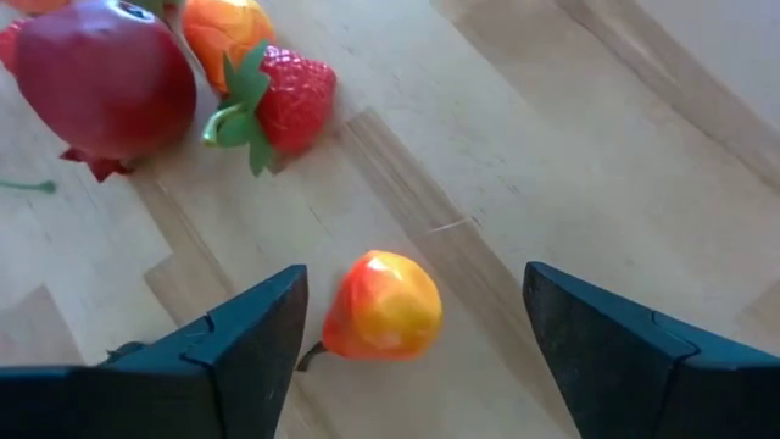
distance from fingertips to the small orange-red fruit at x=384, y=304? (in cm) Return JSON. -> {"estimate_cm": 1.3}
